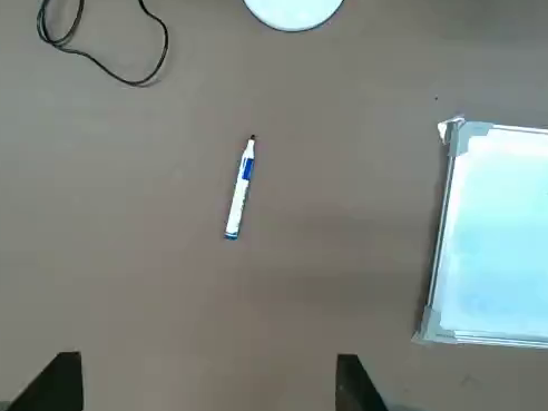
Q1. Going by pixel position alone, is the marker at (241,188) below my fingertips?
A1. no

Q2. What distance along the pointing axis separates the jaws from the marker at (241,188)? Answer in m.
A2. 0.405

